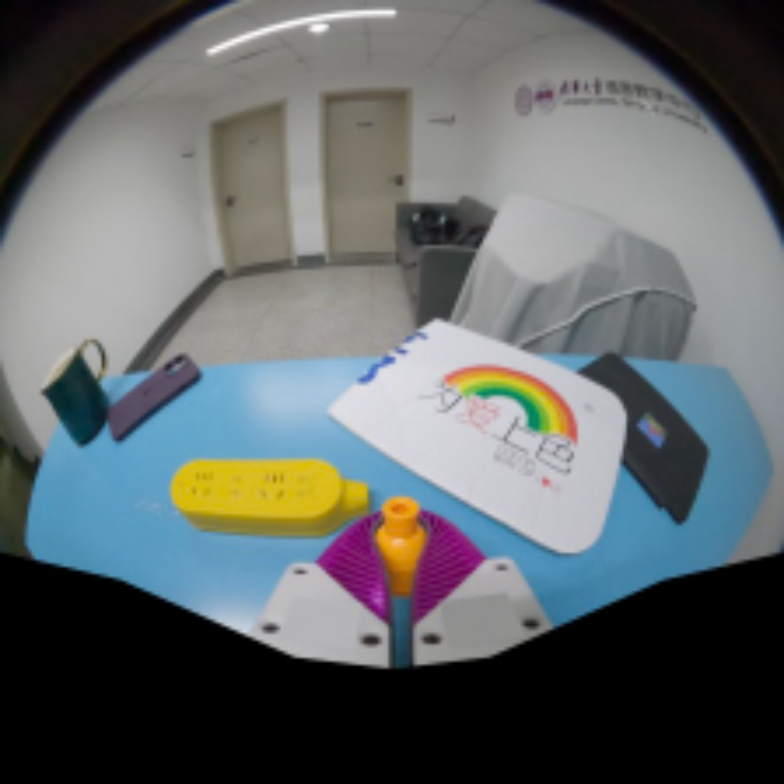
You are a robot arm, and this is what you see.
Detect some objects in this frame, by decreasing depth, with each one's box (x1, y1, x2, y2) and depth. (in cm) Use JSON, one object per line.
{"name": "beige door", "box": [214, 105, 290, 270], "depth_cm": 232.7}
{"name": "beige door", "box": [326, 94, 410, 256], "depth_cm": 228.5}
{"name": "black bag", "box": [410, 206, 458, 245], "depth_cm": 218.0}
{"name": "gray sofa", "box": [396, 196, 497, 326], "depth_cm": 147.4}
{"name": "purple smartphone", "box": [108, 354, 200, 441], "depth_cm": 34.9}
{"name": "white rainbow board", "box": [329, 322, 626, 553], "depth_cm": 27.5}
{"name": "yellow power strip", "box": [172, 458, 371, 536], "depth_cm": 20.2}

